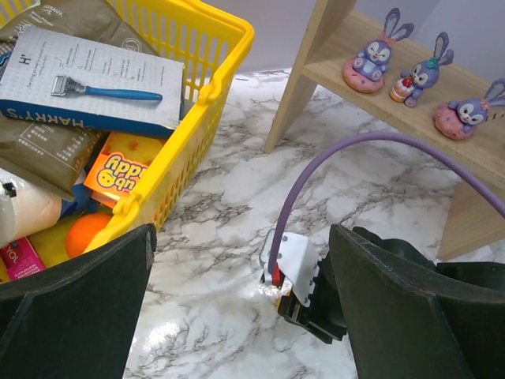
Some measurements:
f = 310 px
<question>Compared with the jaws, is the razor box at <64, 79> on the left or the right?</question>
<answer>left</answer>
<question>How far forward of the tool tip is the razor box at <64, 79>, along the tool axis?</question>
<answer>9.7in</answer>
